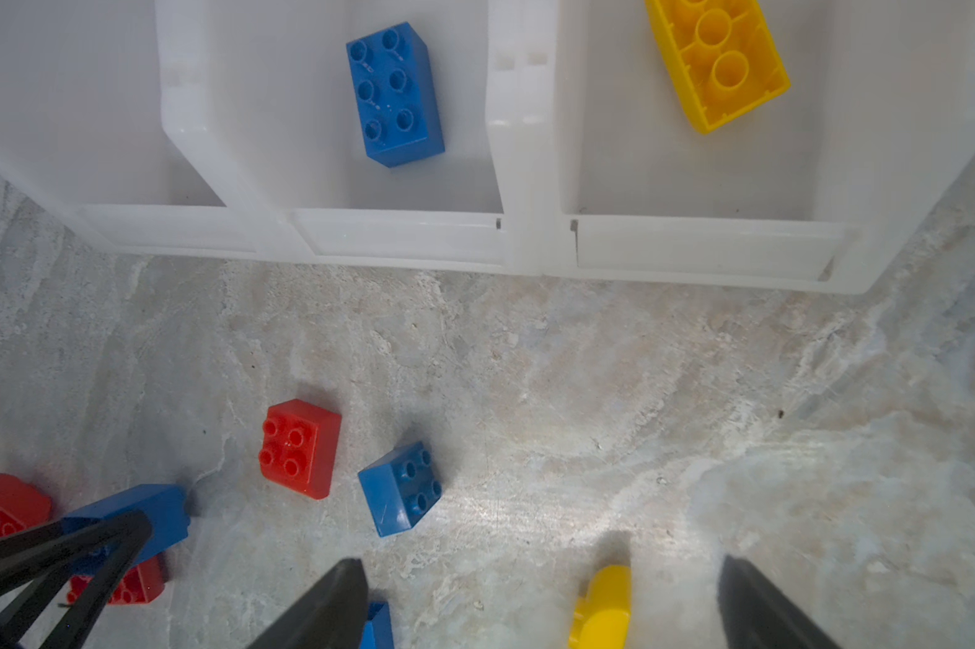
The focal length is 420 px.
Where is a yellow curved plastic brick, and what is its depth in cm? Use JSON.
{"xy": [600, 631], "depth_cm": 18.3}
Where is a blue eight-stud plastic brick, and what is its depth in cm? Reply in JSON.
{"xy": [395, 92], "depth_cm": 18.3}
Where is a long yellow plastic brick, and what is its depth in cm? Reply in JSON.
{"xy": [711, 52], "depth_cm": 15.8}
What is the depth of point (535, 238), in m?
0.156
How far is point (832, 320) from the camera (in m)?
0.180
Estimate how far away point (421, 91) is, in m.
0.185
